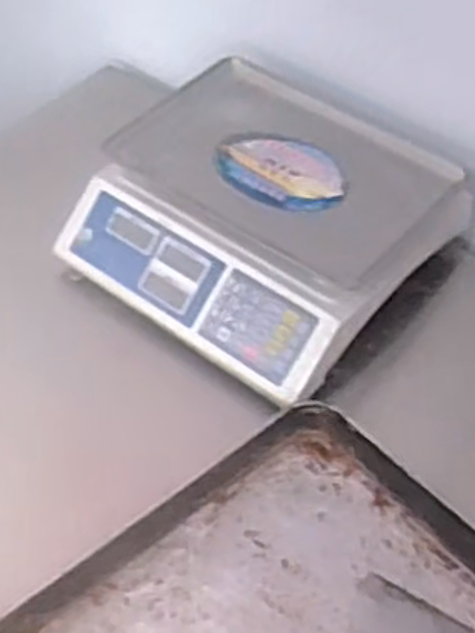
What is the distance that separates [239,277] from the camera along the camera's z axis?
0.954 meters

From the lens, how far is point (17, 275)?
1109mm

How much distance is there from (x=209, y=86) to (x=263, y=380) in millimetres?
403

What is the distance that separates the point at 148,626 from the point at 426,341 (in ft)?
1.640

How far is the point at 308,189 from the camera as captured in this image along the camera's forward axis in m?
1.009

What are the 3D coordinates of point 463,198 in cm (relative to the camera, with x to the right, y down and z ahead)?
(23.9, -12.3, 102.6)

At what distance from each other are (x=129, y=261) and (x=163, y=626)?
0.394m

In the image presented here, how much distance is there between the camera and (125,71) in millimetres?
1348

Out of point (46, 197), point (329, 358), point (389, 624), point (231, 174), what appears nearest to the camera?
point (389, 624)

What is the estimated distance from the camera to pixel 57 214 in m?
1.140

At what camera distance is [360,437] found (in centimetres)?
89.5

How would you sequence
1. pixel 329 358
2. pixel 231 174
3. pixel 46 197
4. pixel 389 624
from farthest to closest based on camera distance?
pixel 46 197 → pixel 231 174 → pixel 329 358 → pixel 389 624

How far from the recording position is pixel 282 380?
92.5 centimetres

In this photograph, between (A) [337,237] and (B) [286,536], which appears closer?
(B) [286,536]

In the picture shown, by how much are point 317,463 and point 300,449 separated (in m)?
0.021

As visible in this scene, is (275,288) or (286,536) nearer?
(286,536)

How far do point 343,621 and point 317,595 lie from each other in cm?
3.2

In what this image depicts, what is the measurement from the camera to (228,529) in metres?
0.854

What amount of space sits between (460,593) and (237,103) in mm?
604

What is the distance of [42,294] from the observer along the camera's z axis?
109.9 cm

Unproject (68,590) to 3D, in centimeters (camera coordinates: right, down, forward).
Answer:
(-14.7, 23.9, 80.7)

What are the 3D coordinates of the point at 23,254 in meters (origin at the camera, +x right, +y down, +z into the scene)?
(-0.252, -0.073, 1.119)

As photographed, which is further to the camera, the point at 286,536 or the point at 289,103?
the point at 289,103
